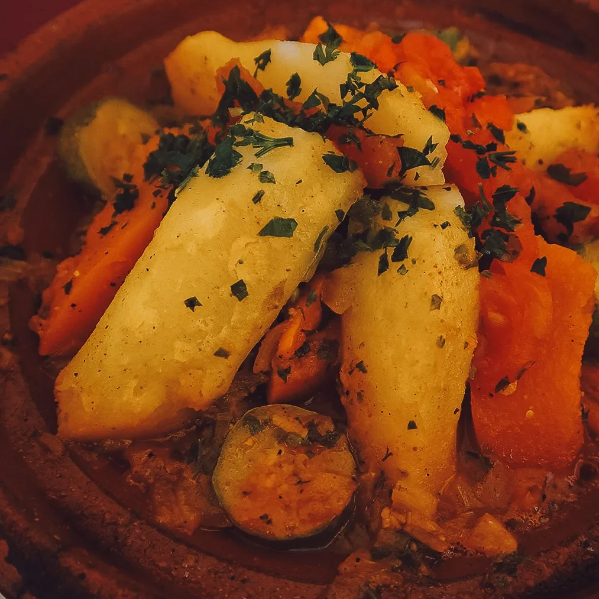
[INFO] distance from camera to the cooked carrot stick at [97, 269] (centimeters): 24.9
[INFO] depth of the zucchini slice at [285, 475] (centimeters): 23.1
[INFO] depth to the orange carrot piece at [547, 371] (centimeters): 23.8
[INFO] the potato wedge at [410, 352] depth value (centimeters): 22.5
[INFO] the point at [579, 543] depth value (centimeters): 22.6
[INFO] the point at [309, 183] depth (from camera) (centimeters): 22.4
[INFO] depth at the point at [495, 336] (centimeters): 23.6
[INFO] the point at [214, 586] depth estimate (centimeters): 22.1
